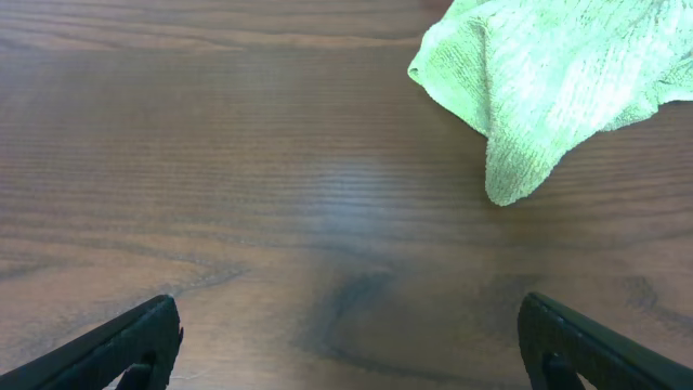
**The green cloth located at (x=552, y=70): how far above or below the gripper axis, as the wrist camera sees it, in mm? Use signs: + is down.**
-54

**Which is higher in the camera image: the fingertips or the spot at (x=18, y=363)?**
the fingertips

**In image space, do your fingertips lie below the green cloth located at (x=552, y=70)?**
yes

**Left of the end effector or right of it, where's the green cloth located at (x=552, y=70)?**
right

